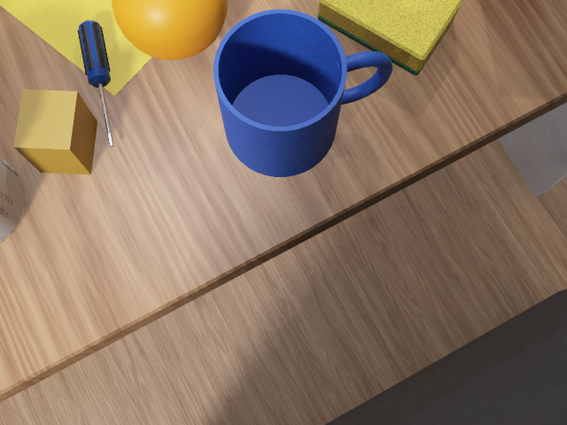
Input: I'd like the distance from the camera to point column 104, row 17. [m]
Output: Roughly 0.534 metres
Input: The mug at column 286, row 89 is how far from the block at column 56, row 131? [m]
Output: Roughly 0.167 metres
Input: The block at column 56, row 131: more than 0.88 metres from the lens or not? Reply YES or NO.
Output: NO
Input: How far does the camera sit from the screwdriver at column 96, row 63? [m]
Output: Roughly 0.506 metres
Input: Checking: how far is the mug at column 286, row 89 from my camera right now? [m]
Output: Roughly 0.515 metres
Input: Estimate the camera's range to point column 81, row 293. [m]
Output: Roughly 0.480 metres
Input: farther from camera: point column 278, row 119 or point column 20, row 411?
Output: Point column 20, row 411
